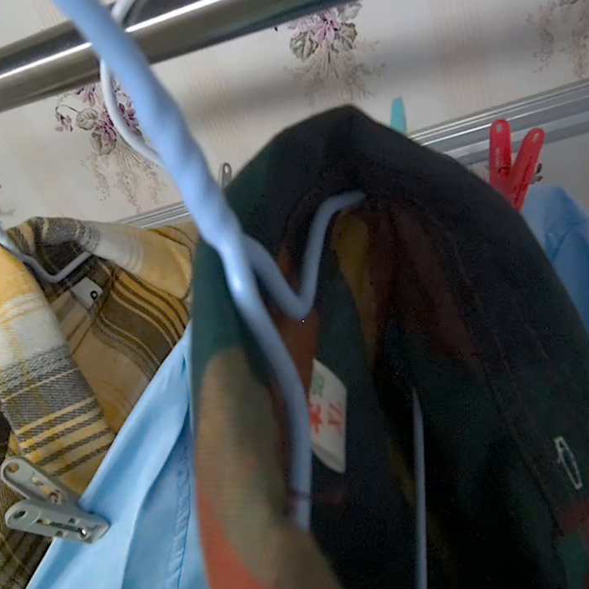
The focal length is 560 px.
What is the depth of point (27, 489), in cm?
26.3
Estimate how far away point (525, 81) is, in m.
0.501
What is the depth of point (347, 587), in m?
0.115
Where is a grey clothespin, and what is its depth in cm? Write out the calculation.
Location: (46, 514)
Endpoints: (4, 483), (90, 543)
Size in pixels = sqrt((90 - 4)**2 + (543 - 483)**2) = 105 px
Real size ~ 5.3 cm
Distance = focal length * real size / size in pixels = 560 * 5.3 / 105 = 28.3 cm
